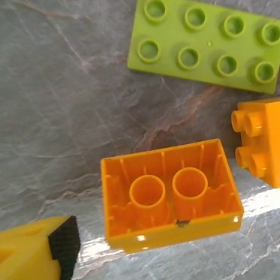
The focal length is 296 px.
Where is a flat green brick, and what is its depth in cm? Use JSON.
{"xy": [206, 40], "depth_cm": 12.1}
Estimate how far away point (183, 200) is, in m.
0.104
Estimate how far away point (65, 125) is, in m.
0.126
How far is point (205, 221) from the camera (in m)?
0.099
